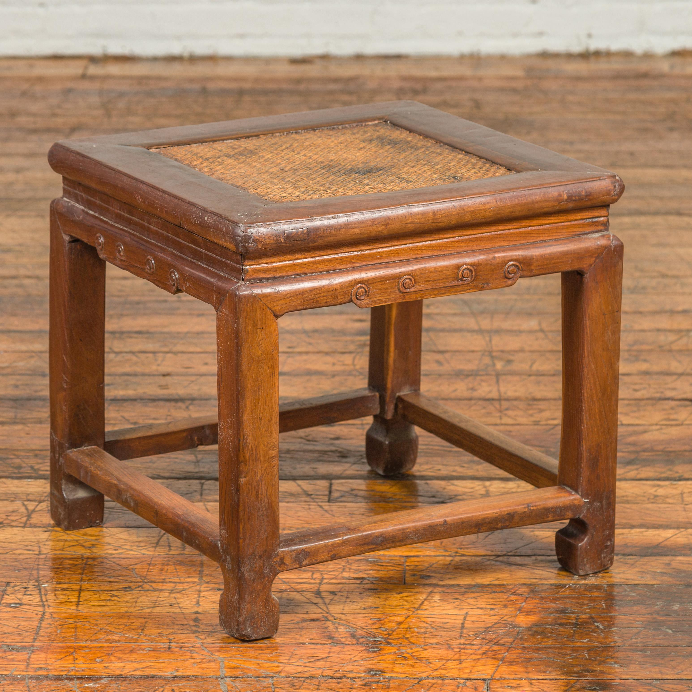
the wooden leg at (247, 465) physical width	0.06 meters
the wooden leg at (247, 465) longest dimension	0.33 meters
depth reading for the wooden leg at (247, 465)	1.99 meters
